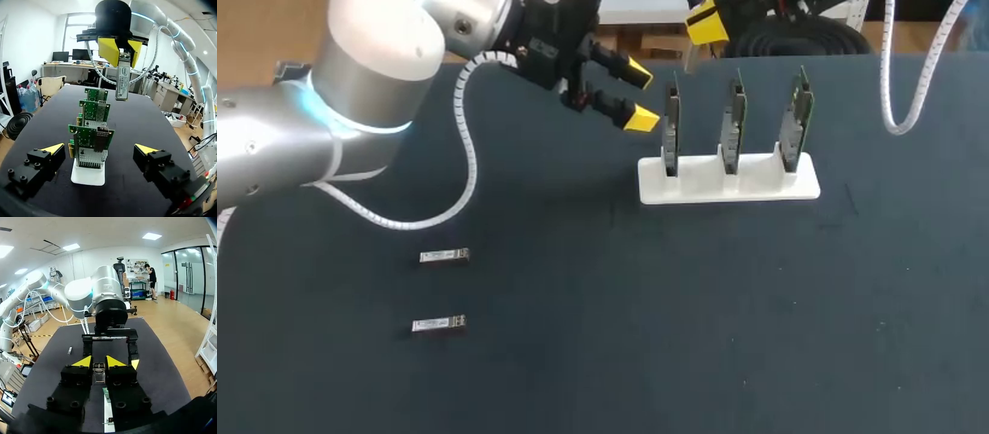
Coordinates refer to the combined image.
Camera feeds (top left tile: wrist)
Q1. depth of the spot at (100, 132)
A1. 11.9 cm.

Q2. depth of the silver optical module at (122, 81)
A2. 10.1 cm.

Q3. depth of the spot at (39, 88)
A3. 113.1 cm.

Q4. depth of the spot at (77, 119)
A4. 20.8 cm.

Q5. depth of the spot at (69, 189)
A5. 14.2 cm.

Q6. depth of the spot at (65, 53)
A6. 247.2 cm.

